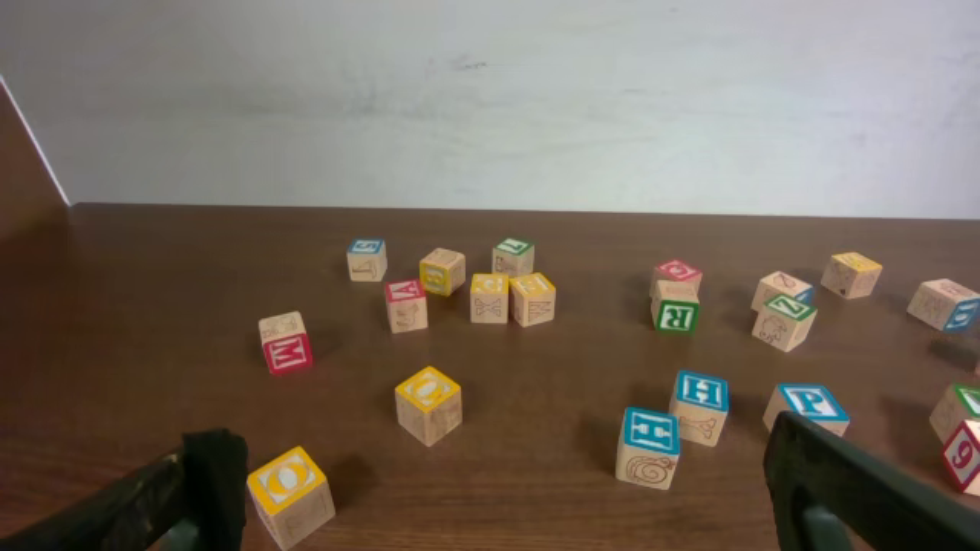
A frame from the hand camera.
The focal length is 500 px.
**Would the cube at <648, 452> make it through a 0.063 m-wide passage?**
Yes

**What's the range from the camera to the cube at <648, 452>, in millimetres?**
The cube at <648, 452> is at a depth of 269 mm.

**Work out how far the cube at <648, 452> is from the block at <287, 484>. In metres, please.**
Measured point to point, the cube at <648, 452> and the block at <287, 484> are 0.189 m apart.

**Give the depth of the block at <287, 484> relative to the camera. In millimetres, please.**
From the viewpoint of this photo, the block at <287, 484> is 248 mm away.

